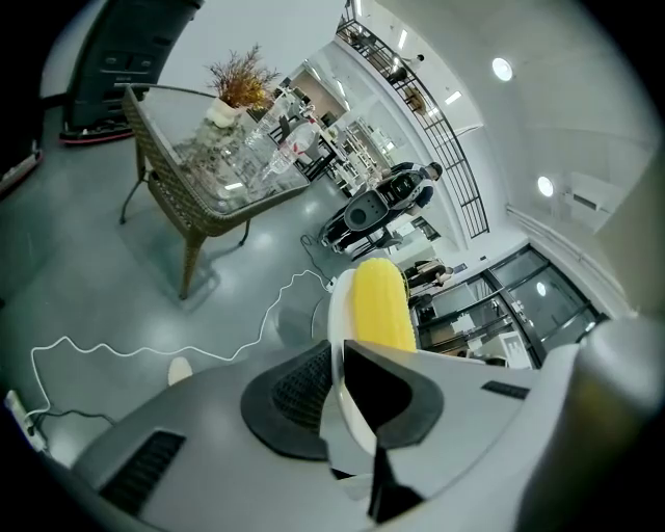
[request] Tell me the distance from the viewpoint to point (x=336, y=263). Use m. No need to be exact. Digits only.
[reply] 1.9
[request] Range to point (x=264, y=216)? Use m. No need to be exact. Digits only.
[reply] 1.3
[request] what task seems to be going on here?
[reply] the gripper seems to be moving a plate with something yellow on it.
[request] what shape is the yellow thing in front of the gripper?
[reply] long with a rounded end
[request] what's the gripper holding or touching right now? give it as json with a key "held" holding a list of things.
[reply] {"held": ["white plate"]}
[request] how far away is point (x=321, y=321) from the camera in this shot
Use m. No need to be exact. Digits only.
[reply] 1.3
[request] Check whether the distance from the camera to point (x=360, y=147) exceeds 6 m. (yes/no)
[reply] No.
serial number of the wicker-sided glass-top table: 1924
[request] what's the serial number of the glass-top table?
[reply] 1924
